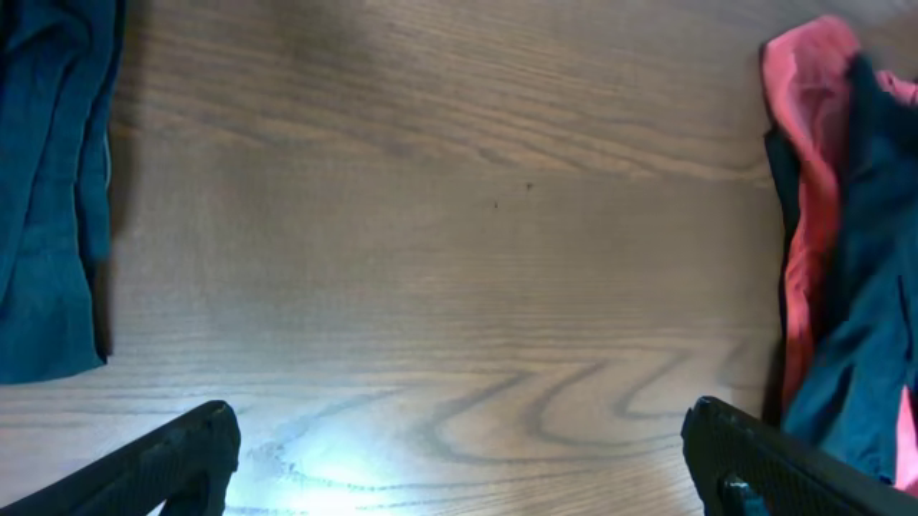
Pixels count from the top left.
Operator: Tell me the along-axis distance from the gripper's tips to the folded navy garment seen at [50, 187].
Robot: 149 mm.
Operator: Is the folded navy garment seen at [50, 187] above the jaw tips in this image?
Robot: Yes.
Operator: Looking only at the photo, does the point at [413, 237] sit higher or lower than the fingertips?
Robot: Higher.
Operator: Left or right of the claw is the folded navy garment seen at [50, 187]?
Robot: Left.
